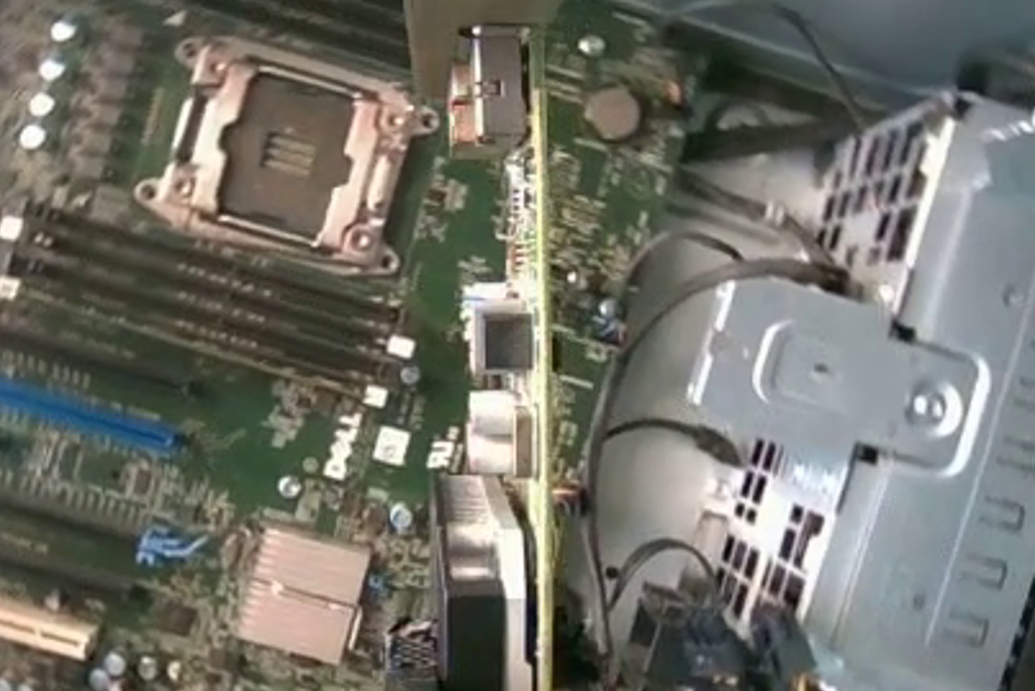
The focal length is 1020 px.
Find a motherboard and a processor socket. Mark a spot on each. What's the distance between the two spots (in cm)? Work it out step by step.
Motherboard: pixel (168, 235), depth ≈ 38.1 cm
Processor socket: pixel (286, 157), depth ≈ 38.2 cm
Offset in the image plane ≈ 5.3 cm
Depth offset = 38.2 - 38.1 = 0.1 cm
Straight-line distance = √(offset in the image plane² + depth offset²) = √(5.3² + 0.1²) = 5.3 cm
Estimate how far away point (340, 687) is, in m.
0.390
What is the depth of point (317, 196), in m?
0.382
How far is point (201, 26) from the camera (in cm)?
38.1
